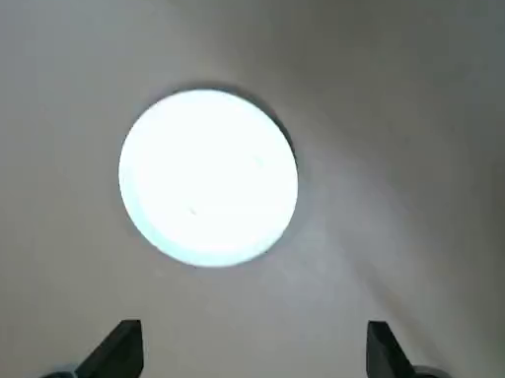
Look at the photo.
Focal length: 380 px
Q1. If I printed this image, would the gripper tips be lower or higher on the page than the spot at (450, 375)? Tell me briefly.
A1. The gripper tips are higher in the image.

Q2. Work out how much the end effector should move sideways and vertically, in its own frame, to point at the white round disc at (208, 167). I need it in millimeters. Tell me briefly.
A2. Shift 68 millimeters to the left and 56 millimeters up.

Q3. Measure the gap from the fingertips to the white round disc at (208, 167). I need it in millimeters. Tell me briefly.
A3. About 270 millimeters from the white round disc at (208, 167).

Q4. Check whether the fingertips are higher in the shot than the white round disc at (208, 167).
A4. No.

